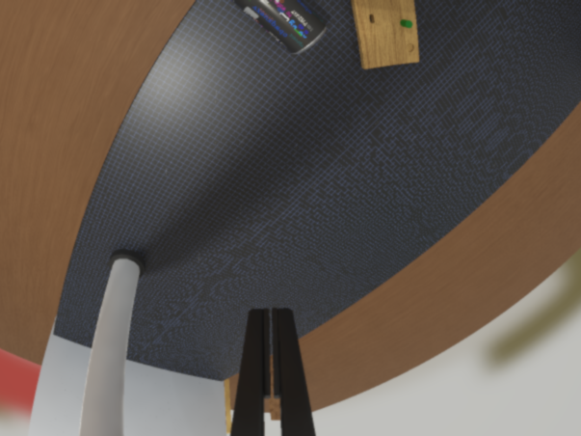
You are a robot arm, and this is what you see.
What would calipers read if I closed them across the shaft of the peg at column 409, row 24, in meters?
0.013 m
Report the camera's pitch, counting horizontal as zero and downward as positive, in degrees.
48°
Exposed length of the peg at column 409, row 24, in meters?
0.017 m
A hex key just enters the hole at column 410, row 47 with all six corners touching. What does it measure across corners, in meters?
0.016 m
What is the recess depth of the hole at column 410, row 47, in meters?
0.005 m
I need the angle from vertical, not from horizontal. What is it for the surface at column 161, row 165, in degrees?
90°
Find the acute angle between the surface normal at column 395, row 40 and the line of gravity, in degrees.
0°
